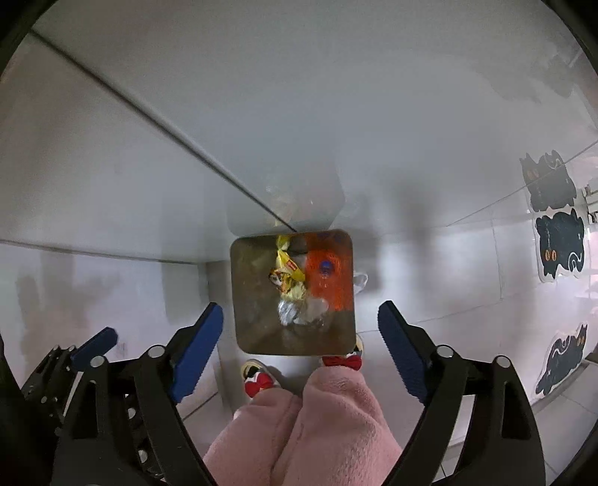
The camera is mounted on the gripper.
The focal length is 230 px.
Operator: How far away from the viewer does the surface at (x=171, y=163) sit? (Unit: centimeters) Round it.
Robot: 12 centimeters
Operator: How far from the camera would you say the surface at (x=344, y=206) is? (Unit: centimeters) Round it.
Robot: 27 centimeters
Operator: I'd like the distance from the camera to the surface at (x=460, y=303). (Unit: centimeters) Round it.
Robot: 59 centimeters
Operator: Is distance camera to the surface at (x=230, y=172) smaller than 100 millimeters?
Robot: no
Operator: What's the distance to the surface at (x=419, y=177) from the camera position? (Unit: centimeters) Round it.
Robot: 19 centimeters
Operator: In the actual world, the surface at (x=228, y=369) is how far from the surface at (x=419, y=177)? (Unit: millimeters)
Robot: 817 millimeters
